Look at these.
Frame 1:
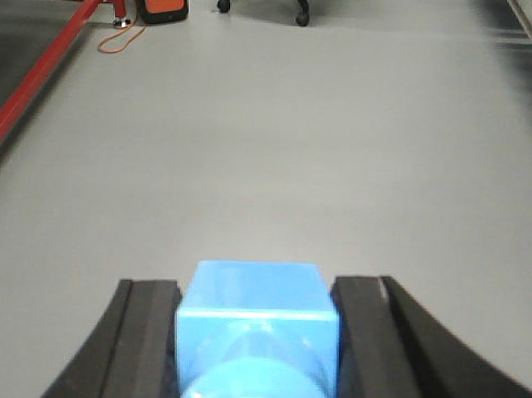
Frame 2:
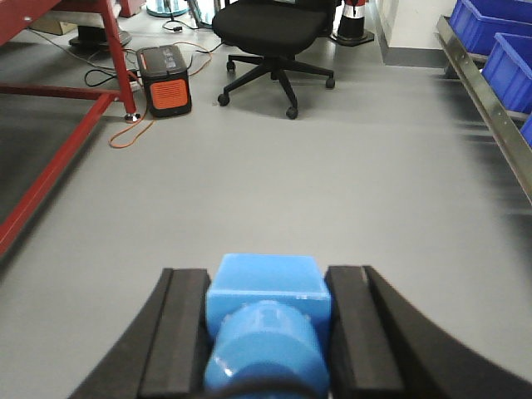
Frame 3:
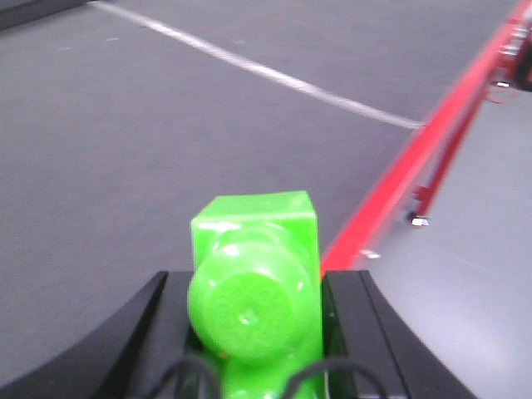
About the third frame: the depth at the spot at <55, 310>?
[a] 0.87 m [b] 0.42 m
b
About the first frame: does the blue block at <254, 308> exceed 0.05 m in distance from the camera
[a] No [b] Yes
b
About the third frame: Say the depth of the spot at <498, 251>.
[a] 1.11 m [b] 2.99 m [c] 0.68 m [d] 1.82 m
d
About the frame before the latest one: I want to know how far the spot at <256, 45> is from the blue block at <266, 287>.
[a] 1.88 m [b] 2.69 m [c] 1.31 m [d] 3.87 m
a
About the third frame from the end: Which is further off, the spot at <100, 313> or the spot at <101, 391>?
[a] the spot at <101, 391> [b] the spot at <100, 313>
b
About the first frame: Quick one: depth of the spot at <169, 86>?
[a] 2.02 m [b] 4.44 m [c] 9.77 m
a
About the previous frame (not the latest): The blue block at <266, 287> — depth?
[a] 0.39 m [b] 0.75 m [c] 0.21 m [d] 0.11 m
d
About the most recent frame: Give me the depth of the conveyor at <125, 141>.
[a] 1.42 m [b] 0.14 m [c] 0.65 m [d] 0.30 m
c
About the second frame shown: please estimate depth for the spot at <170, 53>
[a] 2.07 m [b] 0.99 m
a
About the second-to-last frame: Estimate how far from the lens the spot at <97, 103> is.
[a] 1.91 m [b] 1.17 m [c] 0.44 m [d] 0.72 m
a
